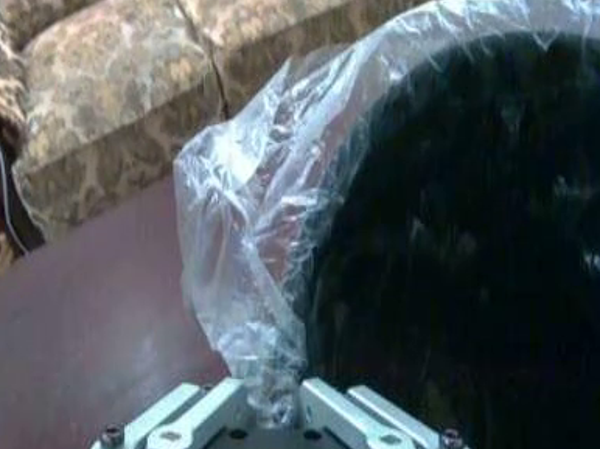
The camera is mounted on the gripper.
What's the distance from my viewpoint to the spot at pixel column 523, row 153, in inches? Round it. around 11 inches
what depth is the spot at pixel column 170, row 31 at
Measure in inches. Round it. around 53 inches
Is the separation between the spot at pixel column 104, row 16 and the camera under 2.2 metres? yes
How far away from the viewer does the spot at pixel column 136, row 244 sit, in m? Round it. around 0.80 metres
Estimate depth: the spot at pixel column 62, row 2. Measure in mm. around 1535 millimetres
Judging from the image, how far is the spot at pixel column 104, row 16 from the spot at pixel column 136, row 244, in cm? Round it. around 92 centimetres
